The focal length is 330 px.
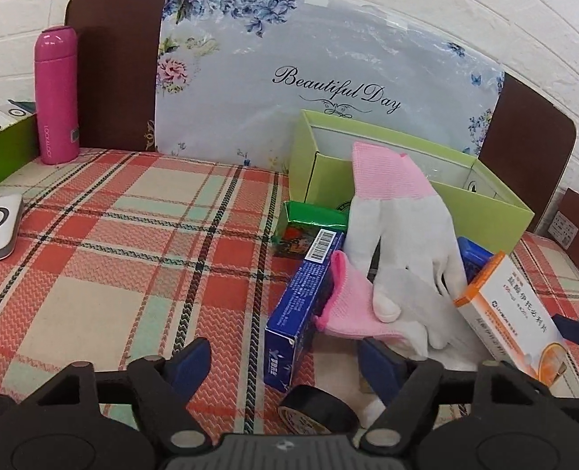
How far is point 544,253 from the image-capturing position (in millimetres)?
440

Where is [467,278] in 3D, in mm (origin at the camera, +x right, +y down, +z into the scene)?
(153, 35, 253)

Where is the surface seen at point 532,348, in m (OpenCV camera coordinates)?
(0.189, 0.083, 0.195)

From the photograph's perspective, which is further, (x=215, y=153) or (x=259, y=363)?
(x=215, y=153)

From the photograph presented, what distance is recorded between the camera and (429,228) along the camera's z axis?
253 millimetres

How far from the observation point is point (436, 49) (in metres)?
0.368

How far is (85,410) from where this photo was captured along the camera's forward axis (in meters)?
0.059

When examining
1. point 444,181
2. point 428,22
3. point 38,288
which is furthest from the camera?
point 444,181

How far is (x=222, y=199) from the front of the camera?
13.94 inches

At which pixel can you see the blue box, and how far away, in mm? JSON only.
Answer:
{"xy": [304, 303], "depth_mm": 182}

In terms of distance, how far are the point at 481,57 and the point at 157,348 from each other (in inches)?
20.81

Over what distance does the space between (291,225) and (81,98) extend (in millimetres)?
397

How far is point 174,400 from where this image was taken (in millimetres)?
72

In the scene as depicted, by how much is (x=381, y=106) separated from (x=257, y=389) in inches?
15.03

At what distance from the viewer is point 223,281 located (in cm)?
25.7

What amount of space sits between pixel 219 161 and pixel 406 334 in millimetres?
358

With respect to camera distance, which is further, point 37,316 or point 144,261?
point 144,261

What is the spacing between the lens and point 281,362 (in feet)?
0.574
